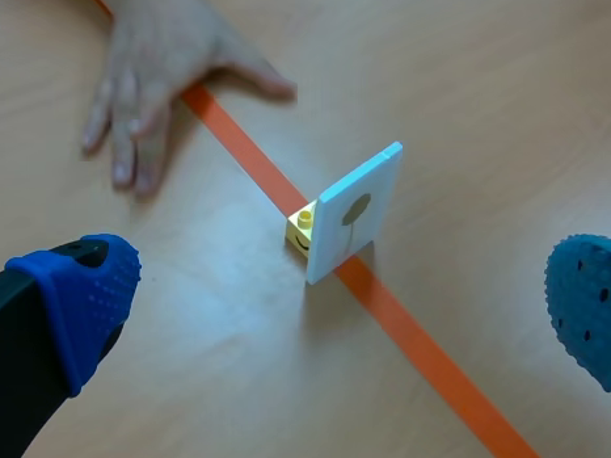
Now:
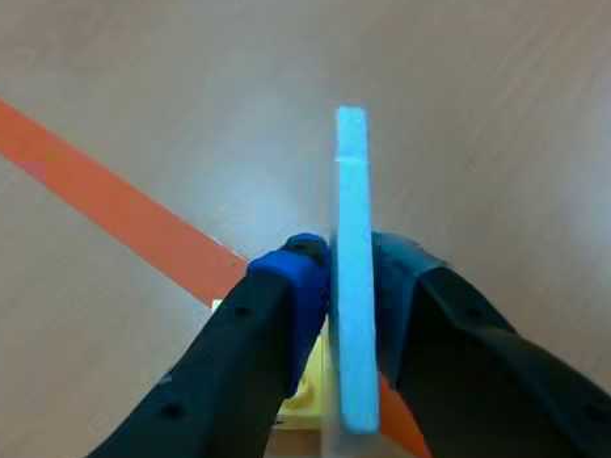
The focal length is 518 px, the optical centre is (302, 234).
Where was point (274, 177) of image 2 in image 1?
[315, 146]
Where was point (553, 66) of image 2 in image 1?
[473, 142]
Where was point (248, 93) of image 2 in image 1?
[313, 100]
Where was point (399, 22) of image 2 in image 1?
[404, 92]
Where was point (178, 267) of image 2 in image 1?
[256, 171]
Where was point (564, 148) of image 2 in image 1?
[461, 181]
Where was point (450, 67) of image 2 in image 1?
[421, 124]
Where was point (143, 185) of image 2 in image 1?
[246, 127]
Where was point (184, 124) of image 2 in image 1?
[275, 103]
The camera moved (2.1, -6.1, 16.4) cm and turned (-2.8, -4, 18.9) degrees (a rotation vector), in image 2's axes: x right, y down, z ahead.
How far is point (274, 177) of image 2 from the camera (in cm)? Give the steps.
Same point in image 1: (315, 146)
Lens distortion: small
With the camera's turn undone = (315, 146) rotated by (2.8, 4, -18.9) degrees = (317, 115)
Parallax in y = 115 − 177 = -62 px
Pixels from centre = 115 − 234 = -119 px
Depth = (focal length × move down − pixels from centre × move ahead) / parallax = (518 × (-6.1) − (-119) × 16.4) / (-62) = (-3159.8 − (-1951.6)) / (-62) = -1208.2 / (-62) = 19.5 cm
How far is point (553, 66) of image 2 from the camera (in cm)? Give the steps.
Same point in image 1: (473, 142)
Lens distortion: small
With the camera's turn undone = (473, 142) rotated by (2.8, 4, -18.9) degrees = (471, 55)
Parallax in x = 471 − 553 = -82 px
Pixels from centre = 471 − 302 = 169 px
Depth = (focal length × move right − pixels from centre × move ahead) / parallax = (518 × 2.1 − 169 × 16.4) / (-82) = (1087.8 − 2771.6) / (-82) = -1683.8 / (-82) = 20.5 cm
